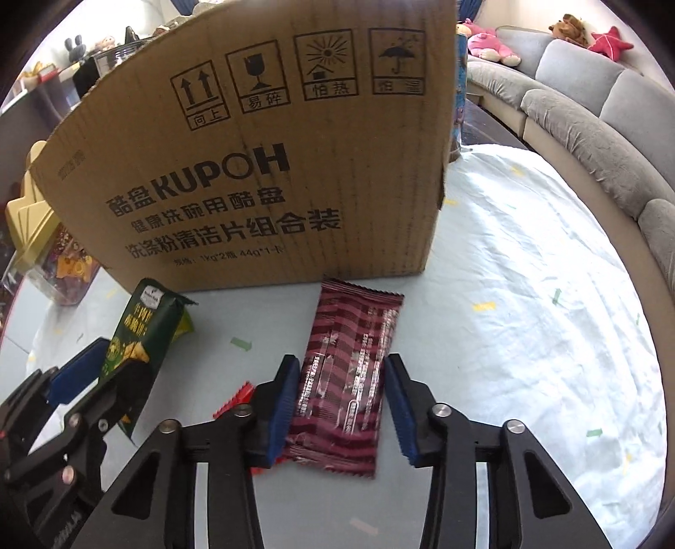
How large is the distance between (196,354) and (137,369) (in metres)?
0.054

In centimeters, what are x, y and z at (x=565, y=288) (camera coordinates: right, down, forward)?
(16.0, -0.2, 13.5)

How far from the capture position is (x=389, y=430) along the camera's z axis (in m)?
0.109

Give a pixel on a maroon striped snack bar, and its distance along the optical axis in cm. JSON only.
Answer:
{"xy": [350, 359], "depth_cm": 12.2}

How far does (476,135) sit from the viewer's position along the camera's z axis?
0.277m

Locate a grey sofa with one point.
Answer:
(591,127)

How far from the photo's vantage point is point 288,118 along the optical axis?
2.80 inches

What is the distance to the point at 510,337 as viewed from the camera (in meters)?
0.125

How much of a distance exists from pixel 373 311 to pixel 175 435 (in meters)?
0.109

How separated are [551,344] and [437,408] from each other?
0.342ft

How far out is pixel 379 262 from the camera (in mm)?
141

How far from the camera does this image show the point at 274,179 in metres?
0.093

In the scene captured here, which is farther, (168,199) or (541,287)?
(541,287)

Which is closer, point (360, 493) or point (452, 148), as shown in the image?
point (360, 493)

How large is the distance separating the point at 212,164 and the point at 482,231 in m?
0.178

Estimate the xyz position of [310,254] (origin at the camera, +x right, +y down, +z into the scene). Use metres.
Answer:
(-0.016, -0.019, 0.134)

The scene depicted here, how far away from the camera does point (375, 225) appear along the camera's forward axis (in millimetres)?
117

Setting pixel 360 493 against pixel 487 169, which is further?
pixel 487 169

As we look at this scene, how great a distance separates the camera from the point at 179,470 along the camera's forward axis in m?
0.051
